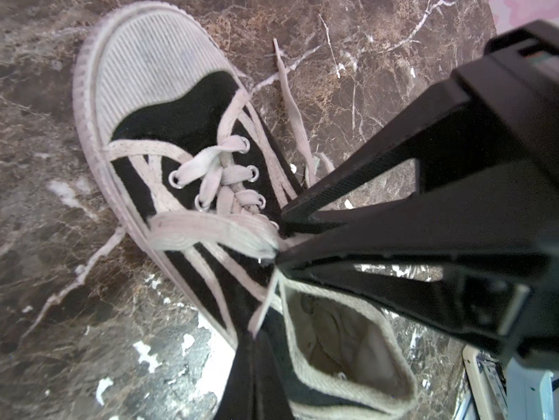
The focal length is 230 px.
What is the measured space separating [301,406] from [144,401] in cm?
9.2

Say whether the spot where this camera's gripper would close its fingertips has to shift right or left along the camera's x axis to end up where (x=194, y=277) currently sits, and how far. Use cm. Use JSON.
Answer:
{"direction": "left", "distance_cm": 2.8}

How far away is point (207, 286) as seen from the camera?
0.352 ft

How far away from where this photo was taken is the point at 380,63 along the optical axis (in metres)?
0.268

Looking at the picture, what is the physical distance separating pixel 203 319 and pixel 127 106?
0.404ft

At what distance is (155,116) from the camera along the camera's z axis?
10.6 centimetres

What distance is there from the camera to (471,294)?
80 mm

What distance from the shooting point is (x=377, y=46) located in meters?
0.267

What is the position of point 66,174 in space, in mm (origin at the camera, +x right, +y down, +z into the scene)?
(-114, -18, 112)

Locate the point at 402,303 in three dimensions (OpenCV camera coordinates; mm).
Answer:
(46, 33, 95)

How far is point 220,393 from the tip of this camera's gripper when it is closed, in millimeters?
92

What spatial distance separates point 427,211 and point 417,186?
1.72 inches

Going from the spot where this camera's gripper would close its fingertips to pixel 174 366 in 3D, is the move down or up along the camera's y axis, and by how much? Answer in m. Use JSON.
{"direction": "down", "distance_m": 0.040}

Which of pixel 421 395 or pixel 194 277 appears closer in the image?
pixel 194 277

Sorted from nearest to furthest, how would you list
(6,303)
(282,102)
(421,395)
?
(6,303), (282,102), (421,395)

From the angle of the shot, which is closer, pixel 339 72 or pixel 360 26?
pixel 339 72

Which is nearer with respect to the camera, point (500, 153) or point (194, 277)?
point (500, 153)

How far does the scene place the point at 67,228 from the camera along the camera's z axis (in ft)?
0.366

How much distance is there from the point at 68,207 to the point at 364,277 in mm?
150

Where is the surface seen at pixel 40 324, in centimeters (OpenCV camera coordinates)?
(-12.0, 5.4, 10.4)

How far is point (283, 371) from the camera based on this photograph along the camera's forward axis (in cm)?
10.4

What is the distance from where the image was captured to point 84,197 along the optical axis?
0.116m

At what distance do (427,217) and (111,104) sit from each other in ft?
0.406

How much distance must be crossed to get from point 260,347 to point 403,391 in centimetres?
9.2

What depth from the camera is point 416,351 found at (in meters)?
0.278

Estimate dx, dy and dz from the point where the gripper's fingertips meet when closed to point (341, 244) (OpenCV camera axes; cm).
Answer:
(3.3, -4.0, -1.1)

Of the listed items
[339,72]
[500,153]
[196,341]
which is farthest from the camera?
[339,72]
